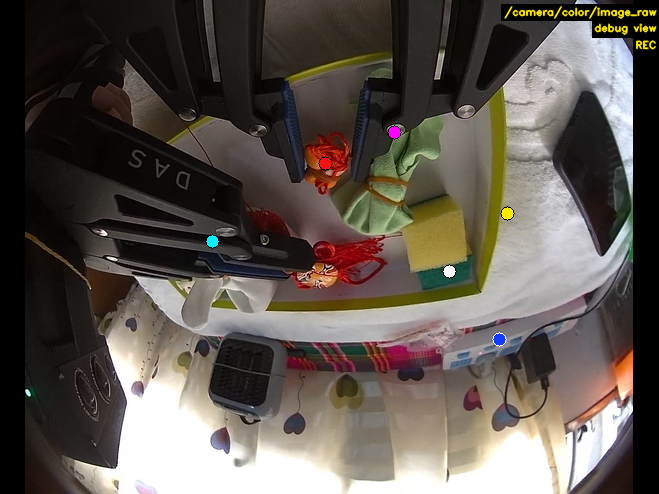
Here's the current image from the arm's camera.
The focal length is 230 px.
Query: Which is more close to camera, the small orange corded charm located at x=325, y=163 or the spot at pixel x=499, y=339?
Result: The small orange corded charm located at x=325, y=163
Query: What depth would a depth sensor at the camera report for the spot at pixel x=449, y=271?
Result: Approx. 13.6 centimetres
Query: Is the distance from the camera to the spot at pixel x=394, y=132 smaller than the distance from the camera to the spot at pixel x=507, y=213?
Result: Yes
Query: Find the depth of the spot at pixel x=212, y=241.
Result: Approx. 8.0 centimetres
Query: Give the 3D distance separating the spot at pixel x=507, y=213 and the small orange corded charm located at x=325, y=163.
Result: Approx. 13.0 centimetres
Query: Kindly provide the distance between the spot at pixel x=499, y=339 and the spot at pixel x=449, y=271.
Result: Approx. 20.6 centimetres
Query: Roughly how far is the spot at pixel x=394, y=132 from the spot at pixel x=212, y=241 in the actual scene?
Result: Approx. 7.8 centimetres
